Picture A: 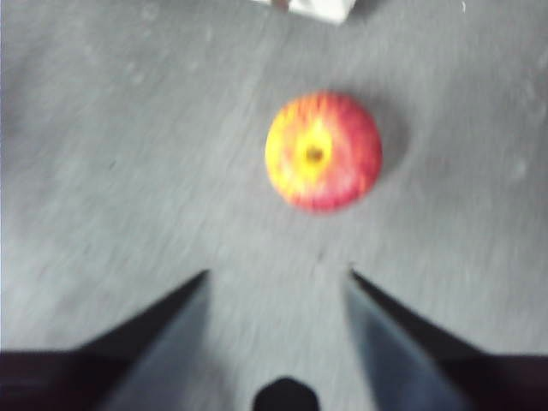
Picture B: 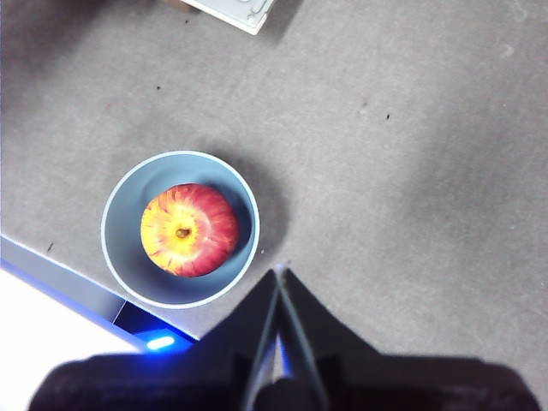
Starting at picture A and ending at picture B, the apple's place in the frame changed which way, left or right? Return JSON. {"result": "left"}
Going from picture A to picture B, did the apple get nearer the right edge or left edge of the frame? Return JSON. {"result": "left edge"}
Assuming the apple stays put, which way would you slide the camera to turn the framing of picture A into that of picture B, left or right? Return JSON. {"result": "right"}
